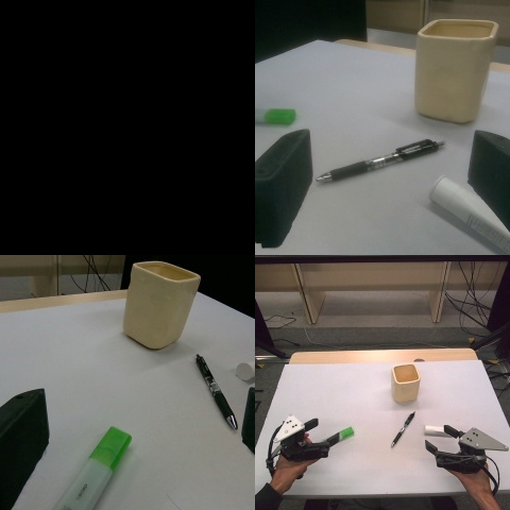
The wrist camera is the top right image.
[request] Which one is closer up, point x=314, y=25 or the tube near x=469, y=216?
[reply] The tube near x=469, y=216
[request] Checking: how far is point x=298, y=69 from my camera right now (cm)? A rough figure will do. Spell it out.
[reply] Forty-nine centimetres
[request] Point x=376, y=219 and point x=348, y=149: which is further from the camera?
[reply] Point x=348, y=149
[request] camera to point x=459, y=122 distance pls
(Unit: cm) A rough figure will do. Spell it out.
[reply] Thirty-one centimetres
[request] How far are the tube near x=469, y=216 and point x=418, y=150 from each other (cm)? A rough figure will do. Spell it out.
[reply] Nine centimetres
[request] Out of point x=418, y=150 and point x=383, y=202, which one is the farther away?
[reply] Point x=418, y=150
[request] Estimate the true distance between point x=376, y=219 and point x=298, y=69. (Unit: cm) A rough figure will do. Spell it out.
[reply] Thirty-nine centimetres
